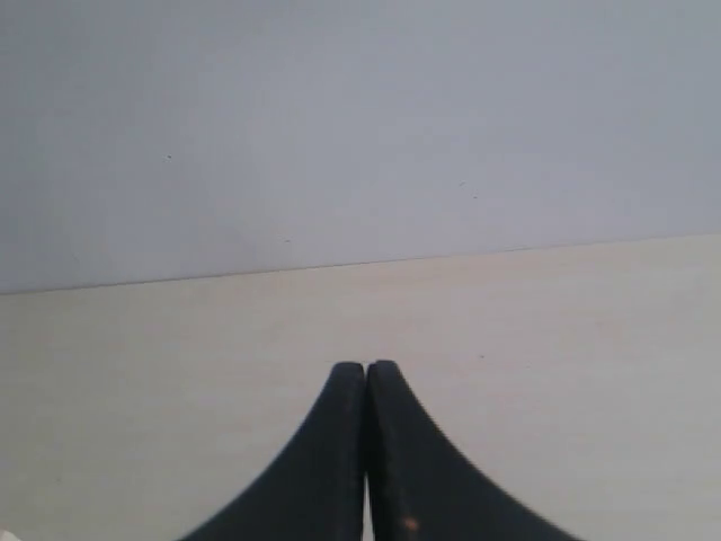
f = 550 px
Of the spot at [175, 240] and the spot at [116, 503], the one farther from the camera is the spot at [175, 240].
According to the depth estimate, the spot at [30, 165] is 57.1 centimetres from the camera.
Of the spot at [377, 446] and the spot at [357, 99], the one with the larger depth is the spot at [357, 99].
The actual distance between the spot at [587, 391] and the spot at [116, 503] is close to 41.3 centimetres.
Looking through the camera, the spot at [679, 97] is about 51.1 centimetres away.
